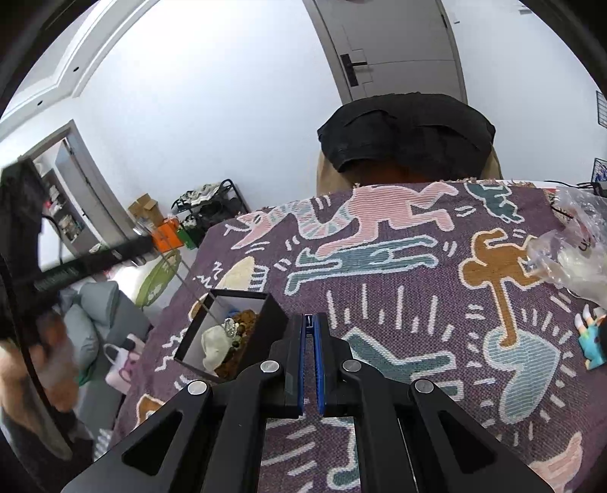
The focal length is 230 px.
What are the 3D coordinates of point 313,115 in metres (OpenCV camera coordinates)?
(0.045, -0.993, 1.378)

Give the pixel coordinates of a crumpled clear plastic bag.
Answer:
(577, 250)

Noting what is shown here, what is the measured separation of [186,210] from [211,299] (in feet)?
6.279

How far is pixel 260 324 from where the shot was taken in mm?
246

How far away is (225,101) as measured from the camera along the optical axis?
1339 mm

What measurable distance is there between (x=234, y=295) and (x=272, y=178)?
165.6 centimetres

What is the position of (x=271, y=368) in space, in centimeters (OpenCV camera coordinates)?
(-1.3, 3.9, 7.9)

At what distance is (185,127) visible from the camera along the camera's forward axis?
149.6 cm

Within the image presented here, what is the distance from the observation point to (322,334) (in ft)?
0.335

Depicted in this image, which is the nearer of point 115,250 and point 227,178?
point 115,250

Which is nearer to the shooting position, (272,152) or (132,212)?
(272,152)

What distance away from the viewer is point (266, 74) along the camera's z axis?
1185 mm

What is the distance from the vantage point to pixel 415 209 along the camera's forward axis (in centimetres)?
37.4

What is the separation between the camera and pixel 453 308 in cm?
23.4

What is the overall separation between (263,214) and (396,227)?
0.282 metres

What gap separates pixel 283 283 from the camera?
0.357 m

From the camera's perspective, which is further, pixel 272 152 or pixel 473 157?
pixel 272 152

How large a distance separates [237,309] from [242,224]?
0.816 feet
